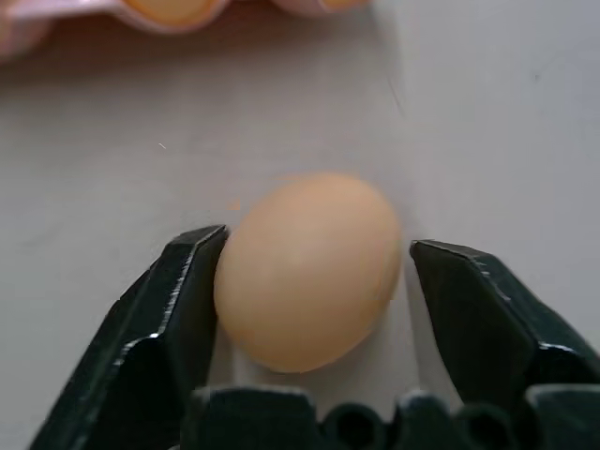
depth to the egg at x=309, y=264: 7.4 cm
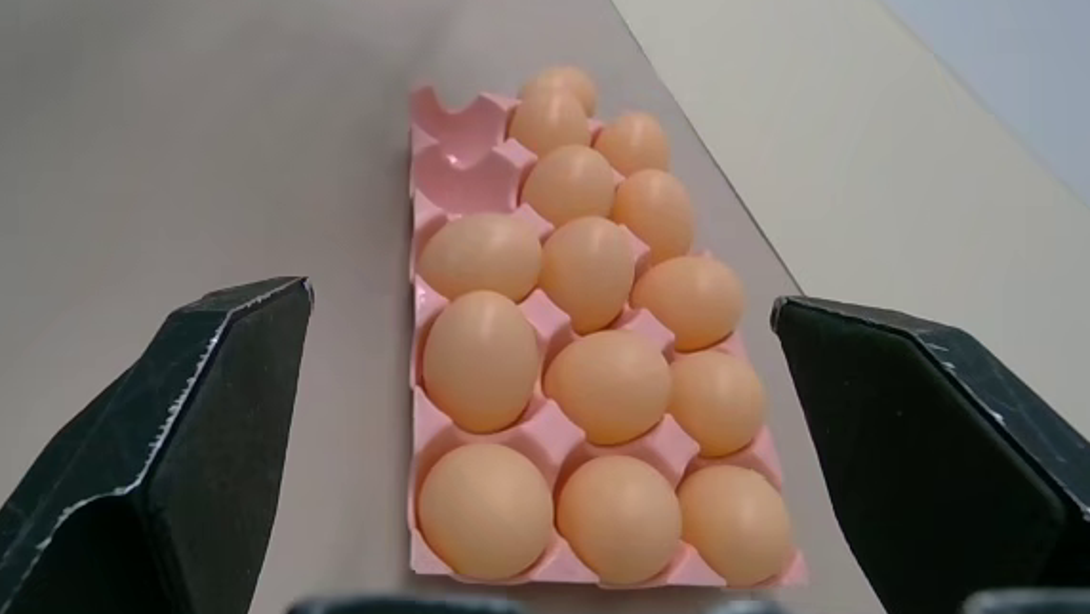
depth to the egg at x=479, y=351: 24.8 cm
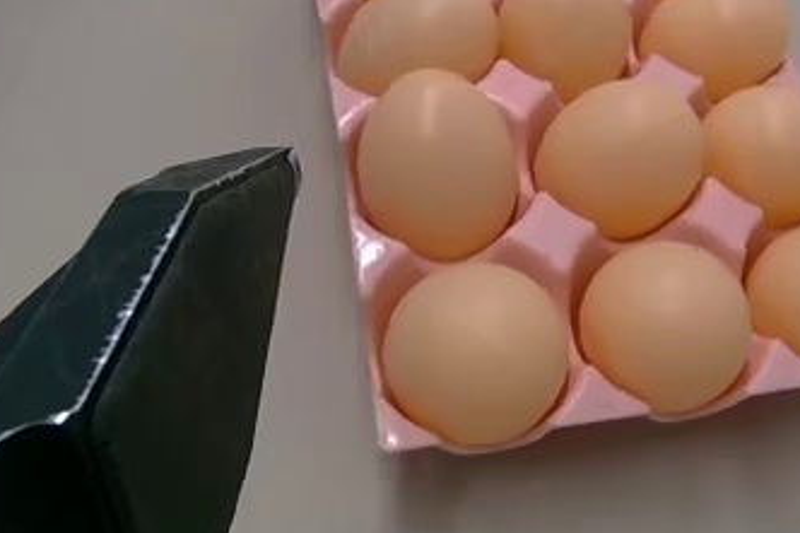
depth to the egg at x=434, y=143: 22.7 cm
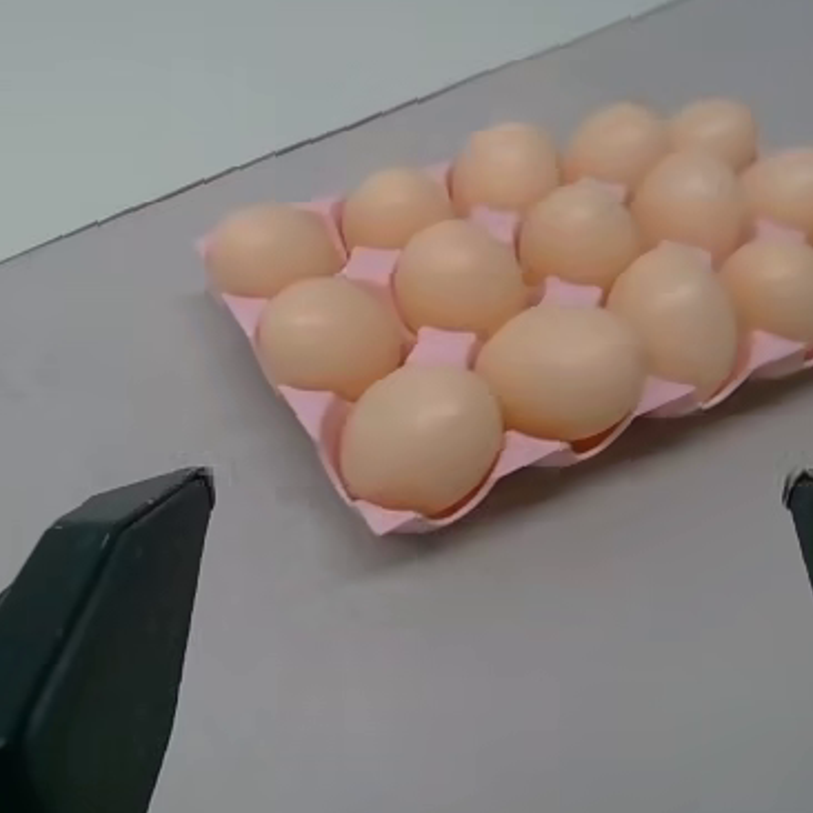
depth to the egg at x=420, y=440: 22.6 cm
